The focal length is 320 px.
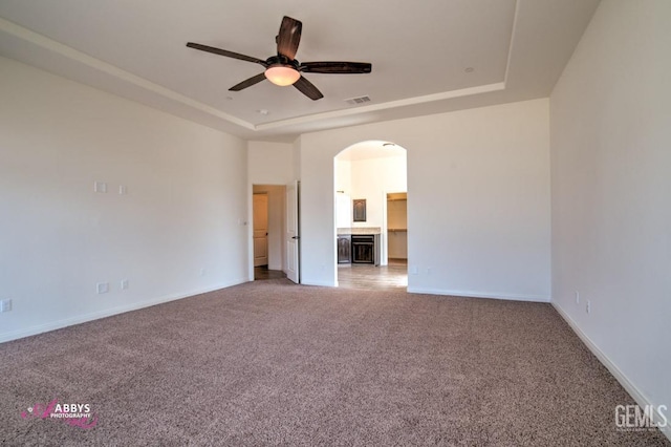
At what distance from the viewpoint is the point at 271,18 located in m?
2.84

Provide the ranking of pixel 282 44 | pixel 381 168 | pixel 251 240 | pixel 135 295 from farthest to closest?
pixel 381 168 > pixel 251 240 > pixel 135 295 > pixel 282 44

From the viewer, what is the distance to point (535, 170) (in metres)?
4.59

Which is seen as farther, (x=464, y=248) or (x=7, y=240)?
(x=464, y=248)

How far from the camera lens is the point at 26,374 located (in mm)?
2525

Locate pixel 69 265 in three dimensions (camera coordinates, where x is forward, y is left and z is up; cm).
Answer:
(379, 318, -51)

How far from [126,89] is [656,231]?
5366 mm

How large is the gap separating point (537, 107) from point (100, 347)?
610 centimetres

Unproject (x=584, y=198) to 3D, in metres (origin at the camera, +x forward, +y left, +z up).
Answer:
(2.99, -2.35, 0.23)

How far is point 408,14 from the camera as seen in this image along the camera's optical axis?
2.80 metres

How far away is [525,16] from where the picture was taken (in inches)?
107

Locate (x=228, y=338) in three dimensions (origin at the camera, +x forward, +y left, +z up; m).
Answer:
(3.27, 1.11, -1.19)

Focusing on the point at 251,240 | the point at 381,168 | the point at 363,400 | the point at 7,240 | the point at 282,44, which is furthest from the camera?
the point at 381,168

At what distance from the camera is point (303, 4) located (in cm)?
267

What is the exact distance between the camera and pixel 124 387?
2.30m

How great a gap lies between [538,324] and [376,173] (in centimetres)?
608

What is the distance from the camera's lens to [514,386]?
2.24 metres

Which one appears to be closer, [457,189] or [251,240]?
[457,189]

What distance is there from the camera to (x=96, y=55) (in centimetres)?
340

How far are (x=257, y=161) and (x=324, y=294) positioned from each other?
127 inches

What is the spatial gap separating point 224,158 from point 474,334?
514cm

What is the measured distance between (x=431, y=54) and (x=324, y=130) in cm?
279

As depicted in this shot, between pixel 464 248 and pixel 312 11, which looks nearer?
pixel 312 11
